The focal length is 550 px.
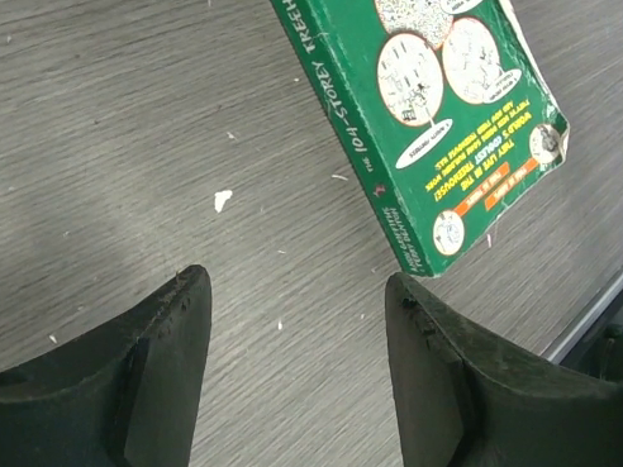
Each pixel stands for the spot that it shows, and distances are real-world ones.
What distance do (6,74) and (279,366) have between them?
158mm

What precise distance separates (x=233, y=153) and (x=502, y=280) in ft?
0.661

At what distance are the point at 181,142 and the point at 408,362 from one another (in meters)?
0.141

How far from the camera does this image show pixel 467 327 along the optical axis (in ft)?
0.330

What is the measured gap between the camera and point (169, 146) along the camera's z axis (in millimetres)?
214

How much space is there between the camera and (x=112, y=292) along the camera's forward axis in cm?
20.1

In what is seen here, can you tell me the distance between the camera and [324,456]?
26.2cm

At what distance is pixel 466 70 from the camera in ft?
0.924

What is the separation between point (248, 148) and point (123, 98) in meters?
0.056

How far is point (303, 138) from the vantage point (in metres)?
0.253

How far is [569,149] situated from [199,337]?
347mm

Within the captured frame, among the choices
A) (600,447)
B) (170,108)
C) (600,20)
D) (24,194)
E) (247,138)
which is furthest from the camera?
(600,20)

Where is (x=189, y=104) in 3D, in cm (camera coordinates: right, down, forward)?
(-4.9, -5.2, 21.9)

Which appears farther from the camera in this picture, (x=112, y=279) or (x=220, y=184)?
(x=220, y=184)

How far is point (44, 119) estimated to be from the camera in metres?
0.187

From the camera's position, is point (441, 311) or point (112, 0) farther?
point (112, 0)

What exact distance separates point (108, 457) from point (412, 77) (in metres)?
0.228

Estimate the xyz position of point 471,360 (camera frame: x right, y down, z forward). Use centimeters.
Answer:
(2.4, 1.9, 8.4)

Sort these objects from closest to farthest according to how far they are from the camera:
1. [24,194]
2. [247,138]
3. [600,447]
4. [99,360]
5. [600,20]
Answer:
[600,447] → [99,360] → [24,194] → [247,138] → [600,20]

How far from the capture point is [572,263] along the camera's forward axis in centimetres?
39.8

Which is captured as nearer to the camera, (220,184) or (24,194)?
(24,194)

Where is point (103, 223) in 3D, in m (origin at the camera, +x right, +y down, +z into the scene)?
(-0.076, -0.004, 0.199)

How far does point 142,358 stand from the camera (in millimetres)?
86
